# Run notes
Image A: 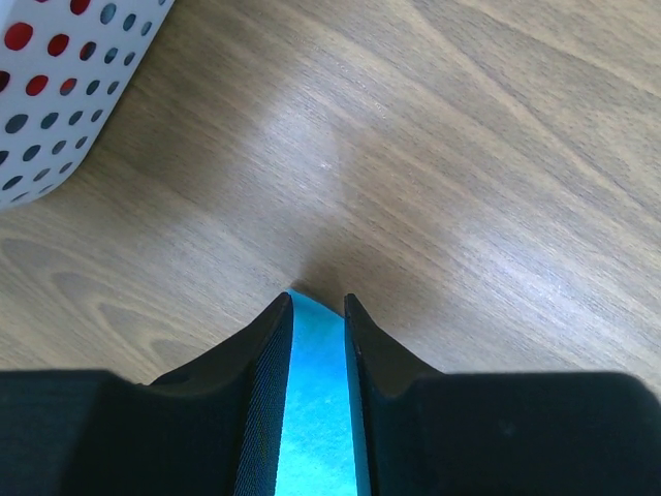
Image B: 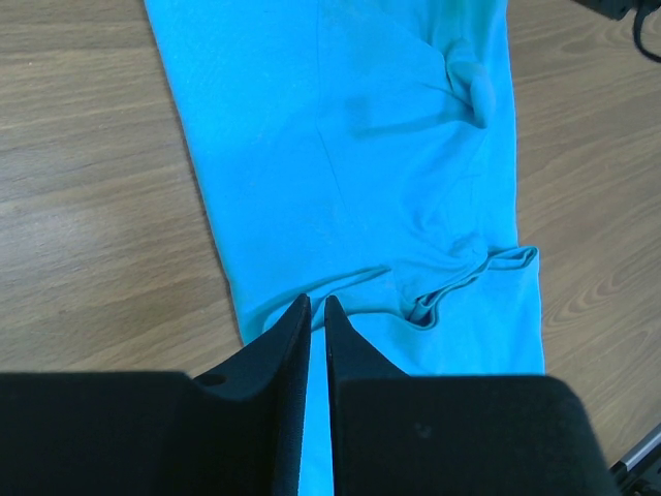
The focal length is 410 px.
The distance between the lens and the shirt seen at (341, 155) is 231 millimeters.
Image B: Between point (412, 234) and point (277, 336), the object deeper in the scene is point (412, 234).
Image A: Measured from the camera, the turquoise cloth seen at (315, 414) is 170 millimeters away.
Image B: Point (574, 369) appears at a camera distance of 360 millimeters.
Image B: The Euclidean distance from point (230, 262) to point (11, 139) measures 106 millimeters.
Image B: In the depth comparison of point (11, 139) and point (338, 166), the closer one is point (11, 139).
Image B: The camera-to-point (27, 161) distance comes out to 171 millimeters.
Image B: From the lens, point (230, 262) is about 208 millimeters away.
